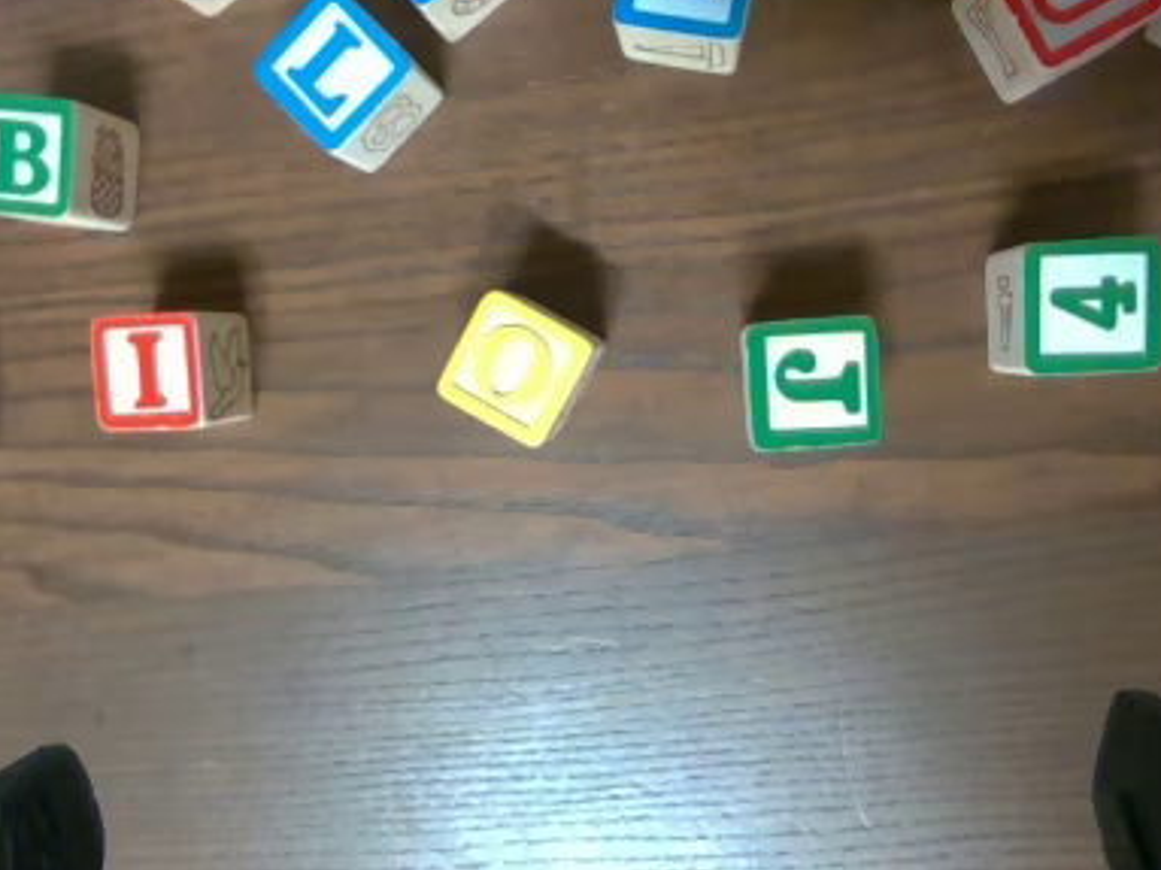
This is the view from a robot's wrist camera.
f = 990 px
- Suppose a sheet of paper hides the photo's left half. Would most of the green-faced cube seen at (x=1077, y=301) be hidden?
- no
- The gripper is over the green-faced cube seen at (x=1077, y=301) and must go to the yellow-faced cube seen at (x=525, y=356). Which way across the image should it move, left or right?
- left
